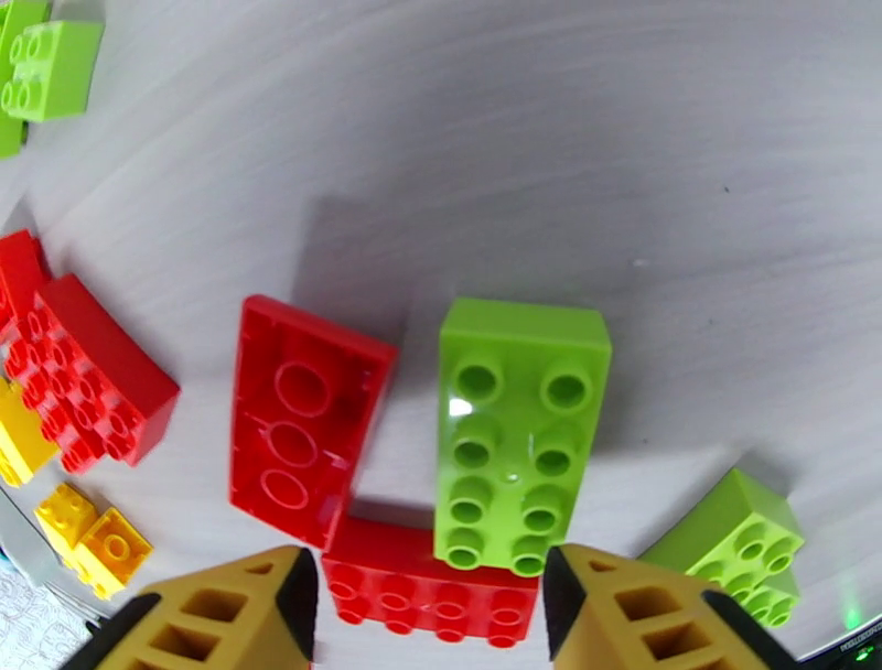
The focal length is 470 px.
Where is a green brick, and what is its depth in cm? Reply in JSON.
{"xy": [525, 368], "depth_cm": 8.2}
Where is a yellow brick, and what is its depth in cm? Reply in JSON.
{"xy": [108, 554], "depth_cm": 16.4}
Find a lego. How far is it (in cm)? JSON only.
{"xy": [310, 378], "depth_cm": 9.3}
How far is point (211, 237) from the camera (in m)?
0.11
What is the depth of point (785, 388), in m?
0.09
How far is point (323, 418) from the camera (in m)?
0.10
